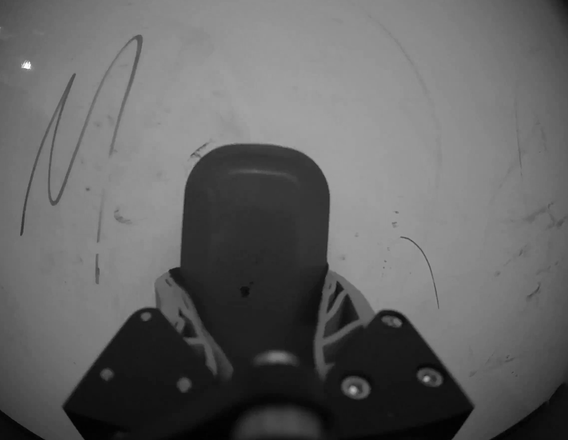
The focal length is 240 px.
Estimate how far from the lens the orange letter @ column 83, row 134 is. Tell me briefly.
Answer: 11.7 cm.
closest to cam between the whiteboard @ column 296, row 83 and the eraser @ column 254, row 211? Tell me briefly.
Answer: Should be the eraser.
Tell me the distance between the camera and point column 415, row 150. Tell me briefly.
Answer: Close to 13.5 cm.
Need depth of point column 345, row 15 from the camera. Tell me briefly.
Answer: 12.0 cm, roughly.
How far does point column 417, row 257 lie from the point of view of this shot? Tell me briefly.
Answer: 14.5 cm or so.
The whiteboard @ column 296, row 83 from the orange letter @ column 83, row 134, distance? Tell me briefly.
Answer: Close to 12.5 cm.
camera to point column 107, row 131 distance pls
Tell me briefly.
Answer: Roughly 11.9 cm from the viewpoint.
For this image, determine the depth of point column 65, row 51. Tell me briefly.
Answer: Roughly 10.7 cm.
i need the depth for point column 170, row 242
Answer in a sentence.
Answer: It's roughly 13.2 cm from the lens.
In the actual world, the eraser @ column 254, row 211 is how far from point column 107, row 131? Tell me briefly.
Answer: Straight line: 10.2 cm.
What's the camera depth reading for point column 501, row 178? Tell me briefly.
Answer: Estimated at 14.3 cm.
